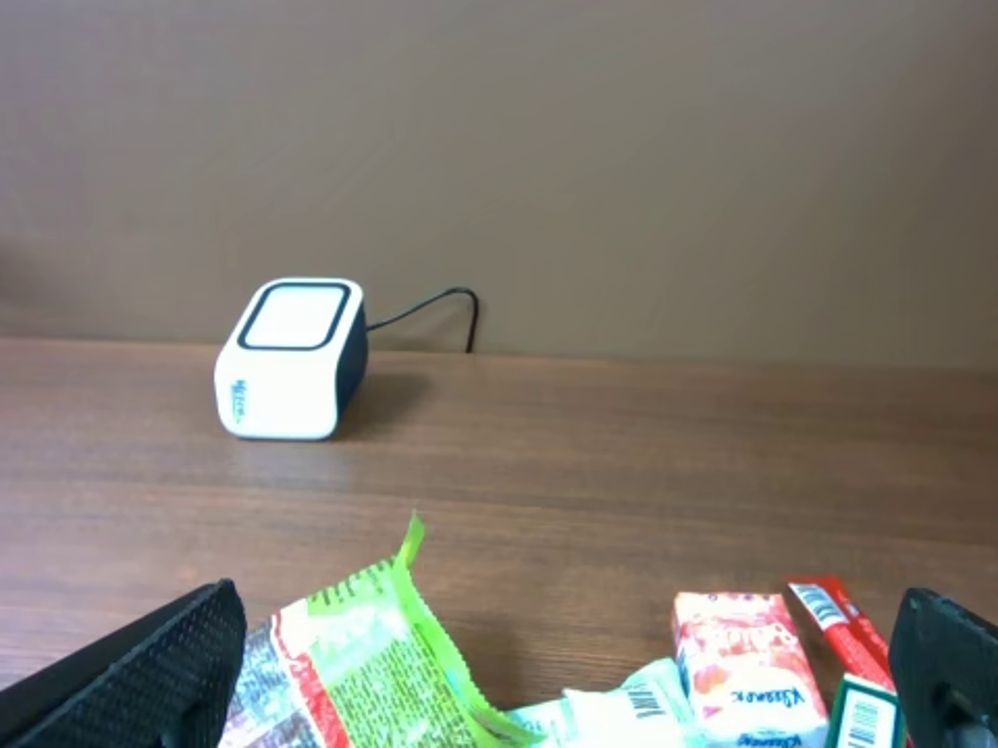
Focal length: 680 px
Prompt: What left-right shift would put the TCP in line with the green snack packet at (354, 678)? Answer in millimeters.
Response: 77 mm left

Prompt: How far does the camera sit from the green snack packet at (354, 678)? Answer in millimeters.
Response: Approx. 242 mm

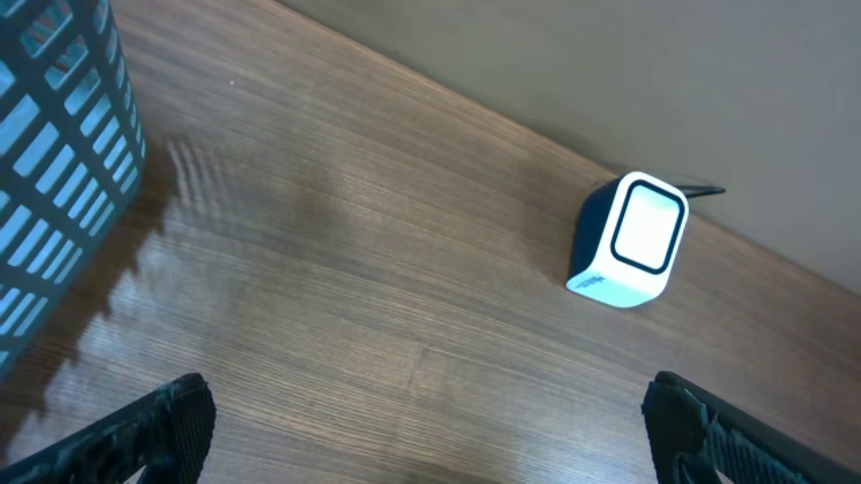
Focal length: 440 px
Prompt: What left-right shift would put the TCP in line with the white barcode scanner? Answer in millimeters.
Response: 198 mm right

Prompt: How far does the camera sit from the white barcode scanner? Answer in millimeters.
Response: Approx. 427 mm

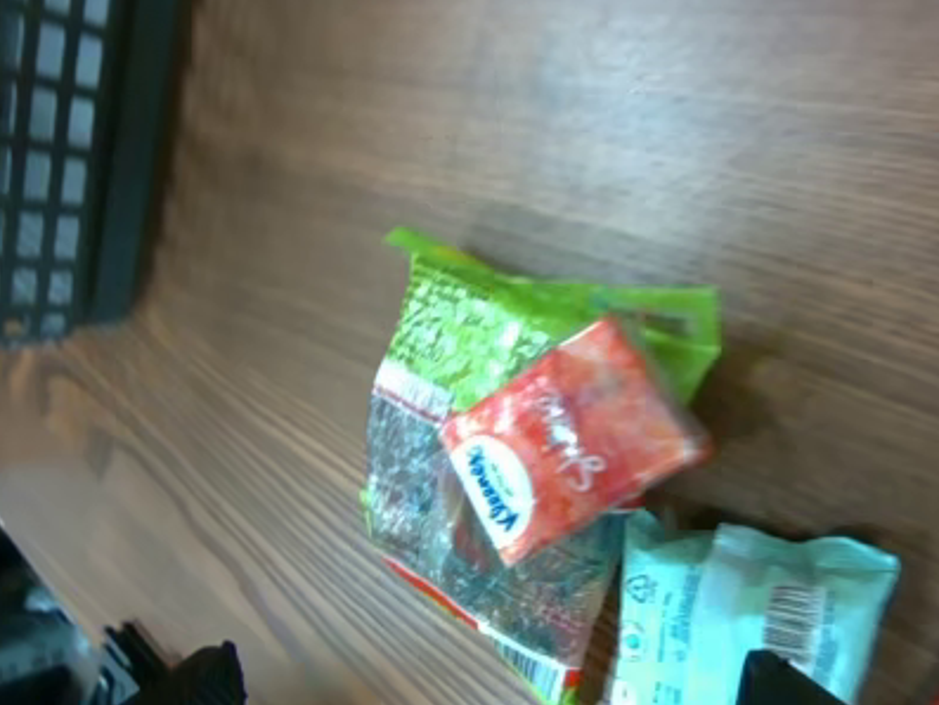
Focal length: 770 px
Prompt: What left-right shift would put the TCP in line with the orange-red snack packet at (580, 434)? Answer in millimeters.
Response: 28 mm right

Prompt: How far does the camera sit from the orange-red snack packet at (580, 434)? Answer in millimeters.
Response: Approx. 234 mm

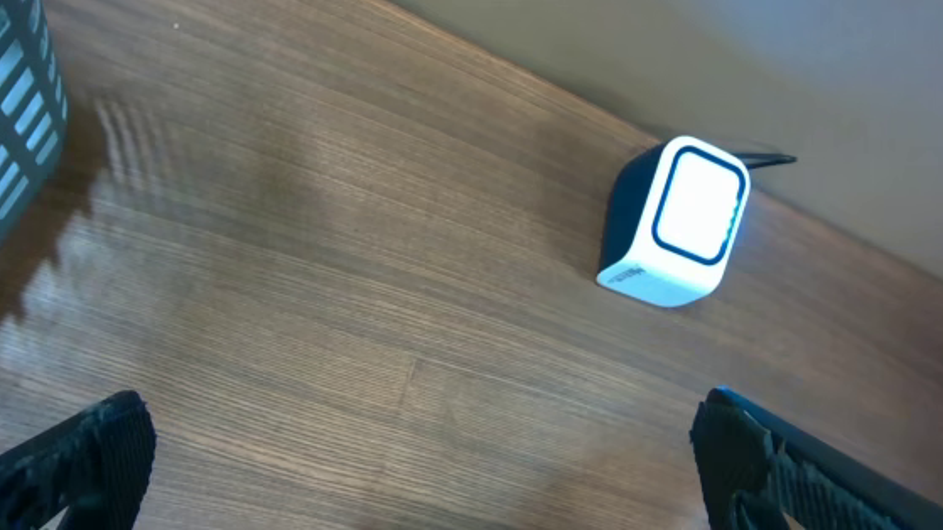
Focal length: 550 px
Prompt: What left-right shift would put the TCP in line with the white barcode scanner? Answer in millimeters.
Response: 197 mm right

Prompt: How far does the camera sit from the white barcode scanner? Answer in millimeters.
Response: Approx. 425 mm

